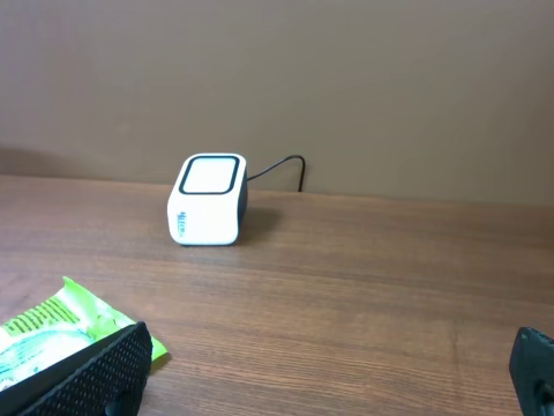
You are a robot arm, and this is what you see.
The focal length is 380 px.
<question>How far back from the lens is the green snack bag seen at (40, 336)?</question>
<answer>Around 280mm.</answer>
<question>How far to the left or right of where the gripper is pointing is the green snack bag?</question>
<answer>220mm left, roughly.</answer>
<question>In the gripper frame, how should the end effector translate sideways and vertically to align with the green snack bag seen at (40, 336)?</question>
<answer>The gripper should go 220mm left and 134mm down.</answer>
